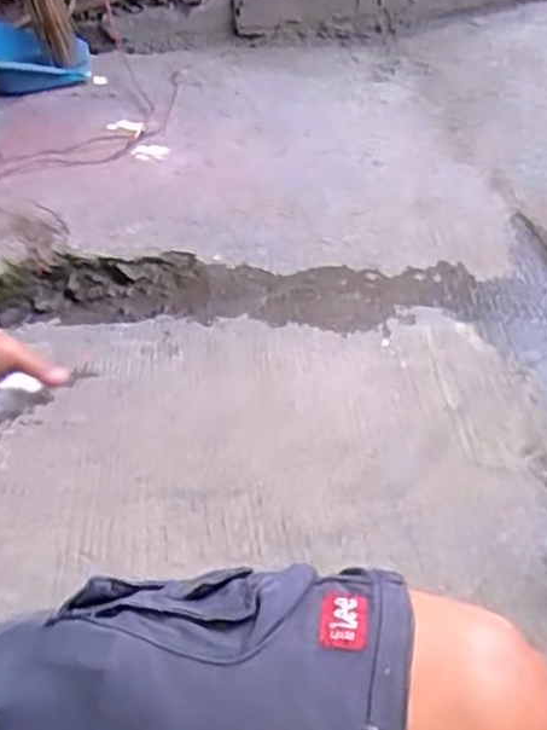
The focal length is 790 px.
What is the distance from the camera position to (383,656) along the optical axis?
39.7 cm

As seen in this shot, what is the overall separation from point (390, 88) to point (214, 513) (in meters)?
1.196

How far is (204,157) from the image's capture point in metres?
1.511

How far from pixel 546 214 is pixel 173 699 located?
1.214m

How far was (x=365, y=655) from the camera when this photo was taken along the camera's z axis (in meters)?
0.400

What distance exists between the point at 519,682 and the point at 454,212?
1.133 metres

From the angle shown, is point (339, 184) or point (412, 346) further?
point (339, 184)

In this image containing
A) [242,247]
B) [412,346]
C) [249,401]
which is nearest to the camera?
[249,401]

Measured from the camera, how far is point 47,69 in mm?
1644

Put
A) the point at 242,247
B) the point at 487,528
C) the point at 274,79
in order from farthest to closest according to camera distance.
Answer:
the point at 274,79 > the point at 242,247 > the point at 487,528

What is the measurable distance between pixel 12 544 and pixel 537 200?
1.066 m

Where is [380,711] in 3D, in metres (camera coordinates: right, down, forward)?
(0.045, 0.146, 0.382)

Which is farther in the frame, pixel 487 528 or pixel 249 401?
pixel 249 401

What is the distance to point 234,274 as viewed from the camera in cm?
123.3

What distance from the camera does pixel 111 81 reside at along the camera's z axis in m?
1.663

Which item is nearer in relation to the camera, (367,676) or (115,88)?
(367,676)

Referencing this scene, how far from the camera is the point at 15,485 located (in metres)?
0.925

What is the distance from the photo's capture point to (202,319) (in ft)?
3.787

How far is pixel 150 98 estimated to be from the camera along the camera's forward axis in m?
1.620

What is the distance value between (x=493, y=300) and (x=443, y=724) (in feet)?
3.036

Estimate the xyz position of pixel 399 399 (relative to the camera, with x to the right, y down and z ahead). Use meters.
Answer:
(0.160, 0.036, 1.063)

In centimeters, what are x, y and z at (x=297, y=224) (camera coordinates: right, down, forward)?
(4.0, -25.1, 136.4)

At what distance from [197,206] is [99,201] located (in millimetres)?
178
